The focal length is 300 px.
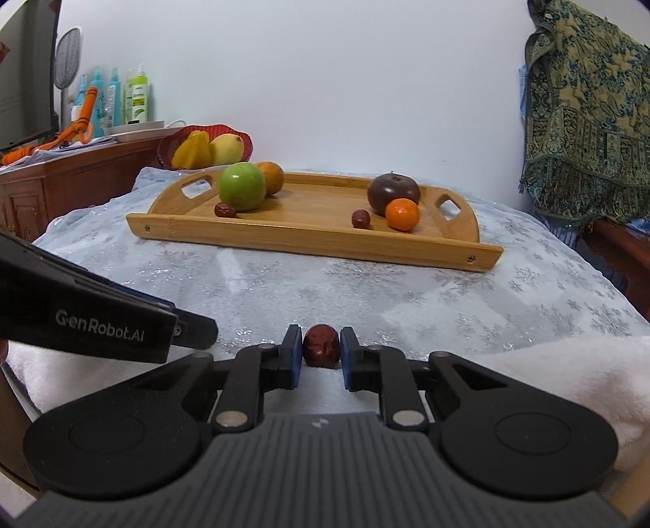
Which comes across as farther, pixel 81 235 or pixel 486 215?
pixel 486 215

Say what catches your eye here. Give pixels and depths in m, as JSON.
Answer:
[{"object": "dark purple fruit", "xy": [393, 193], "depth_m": 0.335}, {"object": "green apple", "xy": [242, 186], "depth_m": 0.324}, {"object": "wooden tray", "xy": [308, 240], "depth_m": 0.265}, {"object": "red bowl", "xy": [243, 142], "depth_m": 0.582}]

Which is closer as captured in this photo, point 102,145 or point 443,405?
point 443,405

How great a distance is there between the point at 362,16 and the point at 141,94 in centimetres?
64.1

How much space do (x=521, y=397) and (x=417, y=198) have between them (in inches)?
12.13

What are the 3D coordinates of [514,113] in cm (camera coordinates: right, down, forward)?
(51.6, -39.1, 62.4)

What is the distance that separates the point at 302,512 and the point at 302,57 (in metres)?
0.867

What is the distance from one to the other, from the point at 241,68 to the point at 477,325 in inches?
33.68

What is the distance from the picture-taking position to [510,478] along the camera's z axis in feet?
0.112

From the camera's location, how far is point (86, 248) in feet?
0.909

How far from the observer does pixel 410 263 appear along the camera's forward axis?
0.864 feet

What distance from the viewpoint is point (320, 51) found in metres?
0.663

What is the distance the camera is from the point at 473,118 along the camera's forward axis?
66.0 cm

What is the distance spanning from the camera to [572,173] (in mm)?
523

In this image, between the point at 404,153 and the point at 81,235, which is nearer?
the point at 81,235

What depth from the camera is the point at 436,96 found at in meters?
0.659

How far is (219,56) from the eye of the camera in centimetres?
70.4

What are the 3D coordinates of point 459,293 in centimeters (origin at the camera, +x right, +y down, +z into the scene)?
(11.2, 2.8, 22.8)
